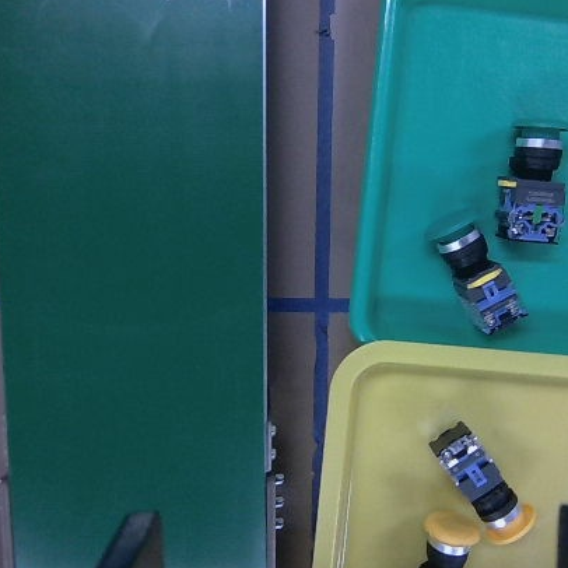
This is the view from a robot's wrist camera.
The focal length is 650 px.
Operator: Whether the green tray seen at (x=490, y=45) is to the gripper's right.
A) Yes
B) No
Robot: A
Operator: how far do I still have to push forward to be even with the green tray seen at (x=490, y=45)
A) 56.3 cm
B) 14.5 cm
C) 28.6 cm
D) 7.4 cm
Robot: C
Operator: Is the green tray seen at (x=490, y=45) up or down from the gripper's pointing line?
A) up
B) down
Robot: A
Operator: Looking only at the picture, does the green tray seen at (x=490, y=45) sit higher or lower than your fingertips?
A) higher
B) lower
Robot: A
